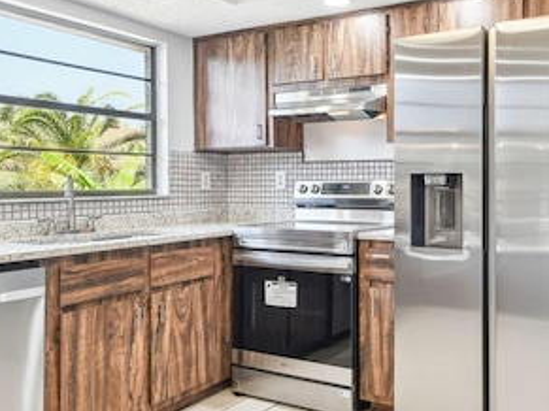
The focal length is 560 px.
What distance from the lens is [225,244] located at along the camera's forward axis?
10.9ft

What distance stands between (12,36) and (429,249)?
239 centimetres

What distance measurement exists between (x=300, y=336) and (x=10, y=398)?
1.29 m

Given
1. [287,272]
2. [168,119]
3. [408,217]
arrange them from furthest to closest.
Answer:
[168,119], [287,272], [408,217]

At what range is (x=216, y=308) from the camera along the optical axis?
326 cm

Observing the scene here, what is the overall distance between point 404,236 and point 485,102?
2.26ft

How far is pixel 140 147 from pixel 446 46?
7.21 ft

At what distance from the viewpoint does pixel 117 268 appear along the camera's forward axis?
9.02 feet

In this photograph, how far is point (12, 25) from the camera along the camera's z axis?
316 centimetres

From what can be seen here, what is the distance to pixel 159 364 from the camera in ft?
9.71

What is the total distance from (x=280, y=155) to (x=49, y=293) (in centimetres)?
184

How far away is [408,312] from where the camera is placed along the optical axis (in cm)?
249

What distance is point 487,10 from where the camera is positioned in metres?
2.69

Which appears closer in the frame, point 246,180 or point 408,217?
point 408,217

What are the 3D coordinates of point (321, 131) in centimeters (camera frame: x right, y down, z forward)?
(32, -49, 367)

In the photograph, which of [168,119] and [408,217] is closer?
[408,217]

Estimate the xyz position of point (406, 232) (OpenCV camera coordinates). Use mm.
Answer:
(598, 122, 2479)

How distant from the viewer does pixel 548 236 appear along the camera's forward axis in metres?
2.05

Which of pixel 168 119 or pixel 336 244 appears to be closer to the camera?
pixel 336 244

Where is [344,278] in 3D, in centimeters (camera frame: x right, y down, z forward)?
(36, 37, 286)

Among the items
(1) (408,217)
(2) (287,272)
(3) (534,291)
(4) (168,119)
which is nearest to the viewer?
(3) (534,291)

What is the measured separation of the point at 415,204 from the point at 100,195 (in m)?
1.93

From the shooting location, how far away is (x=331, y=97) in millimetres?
3252
